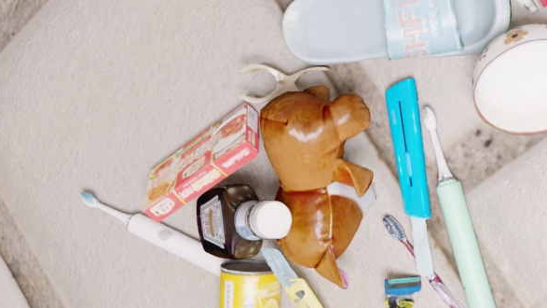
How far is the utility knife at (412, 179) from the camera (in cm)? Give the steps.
Opposite edges: (399, 81), (425, 278)
Real size parallel to the image plane ~ 20.5 cm
Size in the image = sqrt((425 - 399)**2 + (278 - 81)**2) = 199 px
Focal length ~ 860 px
Depth = focal length * real size / size in the image = 860 * 20.5 / 199 = 88.6 cm
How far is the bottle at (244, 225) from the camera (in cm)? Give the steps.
Opposite edges: (197, 221), (292, 221)
Real size parallel to the image plane ~ 9.8 cm
Size in the image = 292 - 197 = 95 px
Depth = focal length * real size / size in the image = 860 * 9.8 / 95 = 88.7 cm
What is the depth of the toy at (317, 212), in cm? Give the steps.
Opposite edges: (320, 84), (329, 281)
Real size parallel to the image plane ~ 20.2 cm
Size in the image = sqrt((329 - 320)**2 + (281 - 84)**2) = 197 px
Depth = focal length * real size / size in the image = 860 * 20.2 / 197 = 88.2 cm
